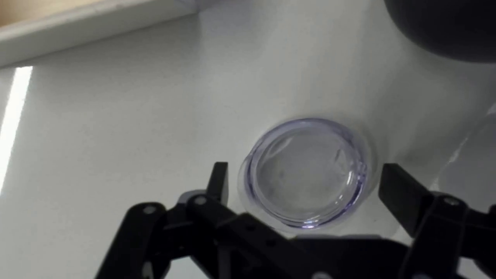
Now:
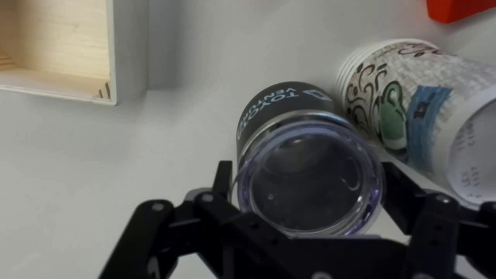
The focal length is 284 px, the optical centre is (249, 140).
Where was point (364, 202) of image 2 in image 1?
moved
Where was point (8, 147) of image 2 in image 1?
[41, 186]
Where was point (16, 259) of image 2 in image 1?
out of view
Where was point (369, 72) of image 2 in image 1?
out of view
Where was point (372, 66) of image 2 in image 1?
out of view
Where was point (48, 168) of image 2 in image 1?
[103, 198]
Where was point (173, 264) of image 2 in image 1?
on the gripper
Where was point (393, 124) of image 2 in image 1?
out of view
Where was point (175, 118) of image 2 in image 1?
[258, 44]
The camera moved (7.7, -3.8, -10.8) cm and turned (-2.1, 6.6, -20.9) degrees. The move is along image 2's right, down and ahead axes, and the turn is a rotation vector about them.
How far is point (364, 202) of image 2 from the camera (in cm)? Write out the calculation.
Same point in image 1: it moved, so can't triangulate
Estimated depth ≈ 16.0 cm
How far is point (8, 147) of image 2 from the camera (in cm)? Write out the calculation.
Same point in image 1: (41, 186)
Lens distortion: small
Without the rotation = (41, 186) rotated by (2.1, -6.6, 20.9) degrees = (-15, 89)
Parallax in y = 89 − 147 = -58 px
Pixels from centre = 89 − 140 = -51 px
Depth = (focal length × move down − pixels from centre × move ahead) / parallax = (284 × (-3.8) − (-51) × (-10.8)) / (-58) = (-1079.2 − 550.8) / (-58) = -1630 / (-58) = 28.1 cm
